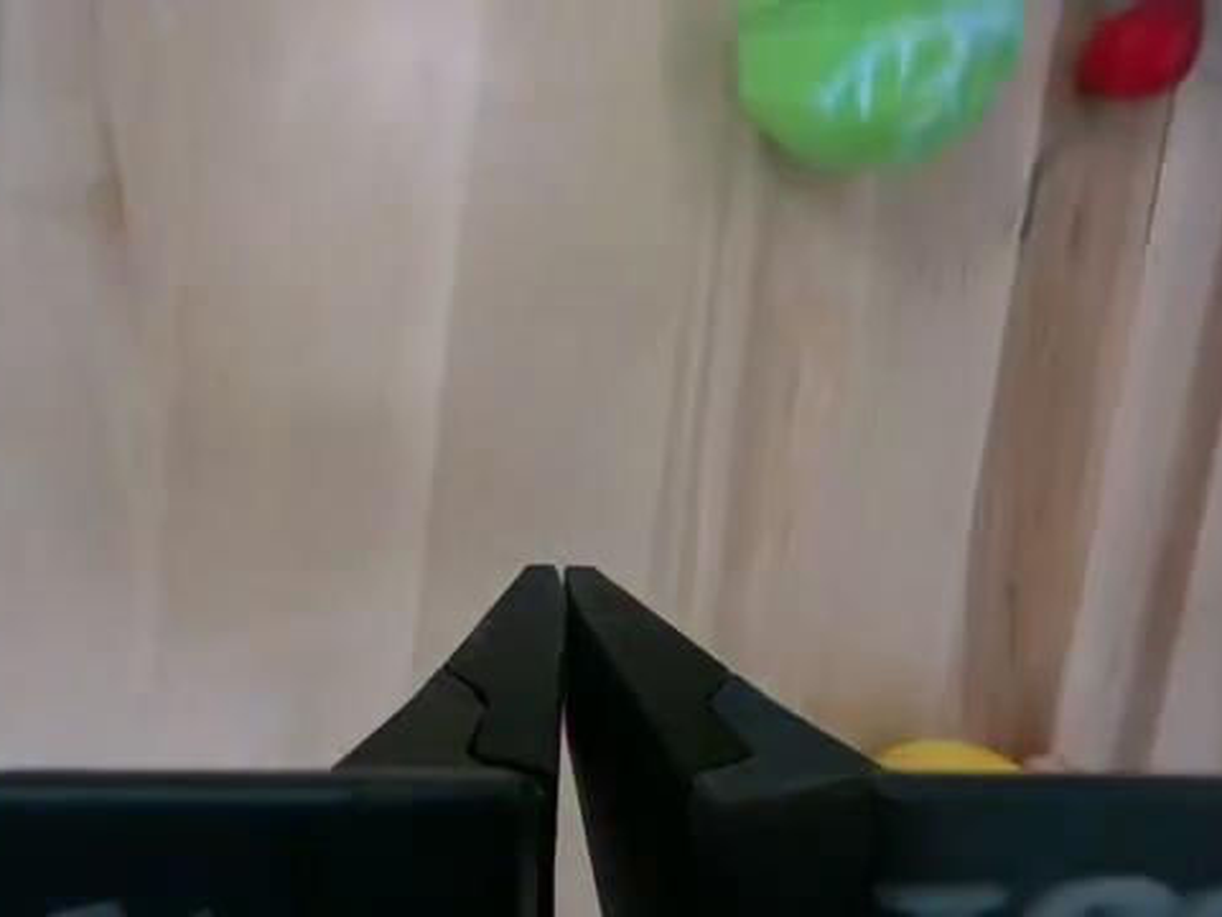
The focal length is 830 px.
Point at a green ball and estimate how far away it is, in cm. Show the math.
Location: (869, 75)
Edge pixels: (739, 84), (1004, 84)
Size in pixels = 1004 - 739 = 265 px
Real size ≈ 4.8 cm
Depth = focal length × real size / size in pixels = 830 × 4.8 / 265 = 15.0 cm
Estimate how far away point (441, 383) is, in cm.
14.0
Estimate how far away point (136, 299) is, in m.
0.122
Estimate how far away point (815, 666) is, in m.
0.178
